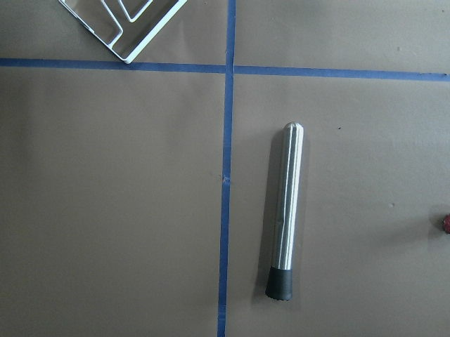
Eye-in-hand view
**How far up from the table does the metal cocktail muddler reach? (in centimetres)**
2.4 cm

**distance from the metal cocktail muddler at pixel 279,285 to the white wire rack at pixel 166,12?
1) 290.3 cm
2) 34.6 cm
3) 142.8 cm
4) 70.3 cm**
2

